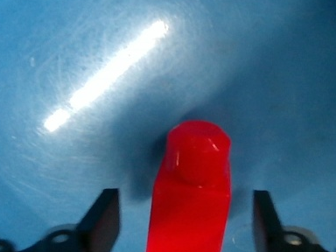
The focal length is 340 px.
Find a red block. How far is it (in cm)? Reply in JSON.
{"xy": [189, 201], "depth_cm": 13.5}
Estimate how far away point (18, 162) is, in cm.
16.9
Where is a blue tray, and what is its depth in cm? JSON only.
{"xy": [317, 9], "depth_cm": 14.4}
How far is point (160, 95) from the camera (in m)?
0.158
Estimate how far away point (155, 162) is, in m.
0.166
